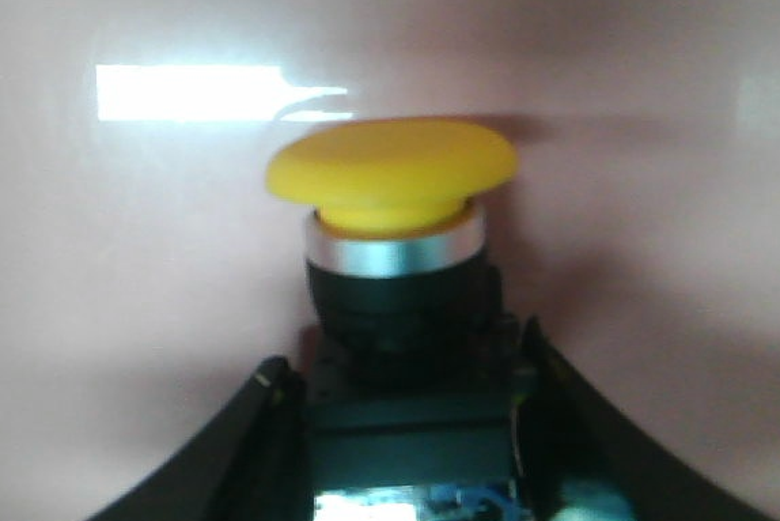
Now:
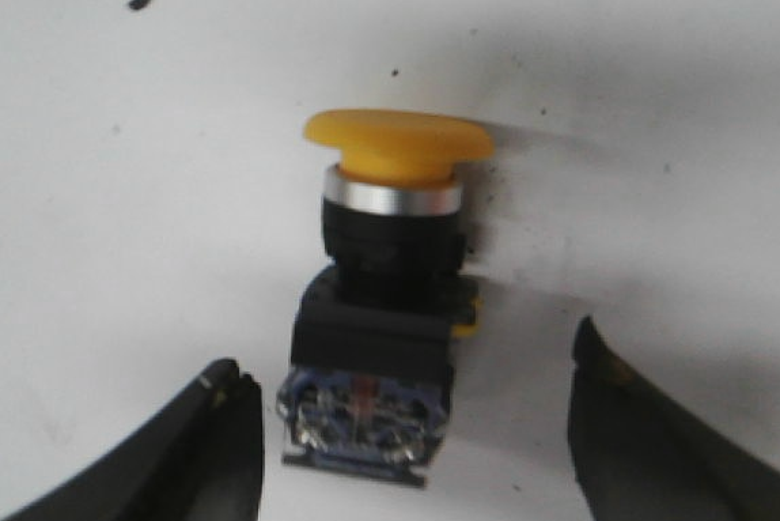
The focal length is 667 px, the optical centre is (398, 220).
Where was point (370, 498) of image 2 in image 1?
out of view
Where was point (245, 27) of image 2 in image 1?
out of view
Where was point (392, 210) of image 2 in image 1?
moved
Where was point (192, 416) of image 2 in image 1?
on the gripper
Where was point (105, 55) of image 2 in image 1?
out of view
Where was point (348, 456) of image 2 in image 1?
out of view
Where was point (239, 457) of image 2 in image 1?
on the gripper
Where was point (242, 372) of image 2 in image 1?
on the gripper
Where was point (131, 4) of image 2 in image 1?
out of view
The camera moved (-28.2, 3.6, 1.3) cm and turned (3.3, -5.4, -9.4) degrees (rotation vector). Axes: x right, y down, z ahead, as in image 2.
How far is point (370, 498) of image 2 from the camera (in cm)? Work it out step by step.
In image 1: out of view, so can't triangulate
Estimated depth ≈ 17.3 cm
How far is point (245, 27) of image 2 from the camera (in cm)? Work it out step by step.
In image 1: out of view, so can't triangulate
Estimated depth ≈ 15.2 cm
